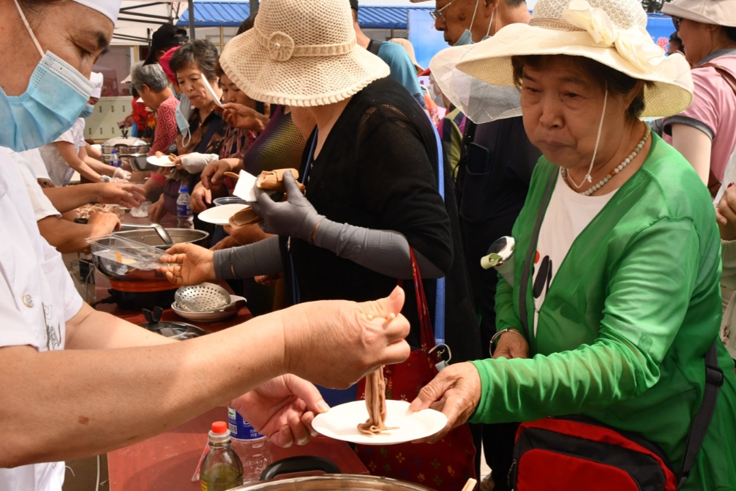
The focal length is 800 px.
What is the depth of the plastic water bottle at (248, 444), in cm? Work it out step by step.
Endpoints: (230, 407), (253, 482)
True span ≈ 22.1 cm
Span in pixels = sqrt((253 - 230)^2 + (482 - 407)^2) = 78 px
Distance from the camera = focal length * true span / span in pixels = 800 * 22.1 / 78 = 226.7 cm
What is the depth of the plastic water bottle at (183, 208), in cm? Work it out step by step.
Endpoints: (184, 182), (184, 228)
True span ≈ 30.5 cm
Span in pixels = 228 - 182 = 46 px
Distance from the camera = focal length * true span / span in pixels = 800 * 30.5 / 46 = 530.4 cm
